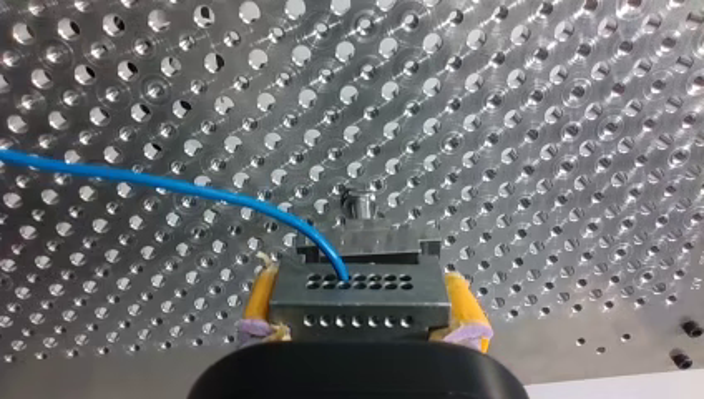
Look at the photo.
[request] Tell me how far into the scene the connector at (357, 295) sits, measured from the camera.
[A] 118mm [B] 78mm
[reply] A
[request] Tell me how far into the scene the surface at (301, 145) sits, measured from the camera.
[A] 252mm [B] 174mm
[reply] A
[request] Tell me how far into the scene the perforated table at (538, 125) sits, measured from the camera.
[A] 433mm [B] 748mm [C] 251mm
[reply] C
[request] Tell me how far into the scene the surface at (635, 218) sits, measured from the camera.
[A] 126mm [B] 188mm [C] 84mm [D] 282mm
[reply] D
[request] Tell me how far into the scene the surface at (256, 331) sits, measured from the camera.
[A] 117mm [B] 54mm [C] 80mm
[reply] A
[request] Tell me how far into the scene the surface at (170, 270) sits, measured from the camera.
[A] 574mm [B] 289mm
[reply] B
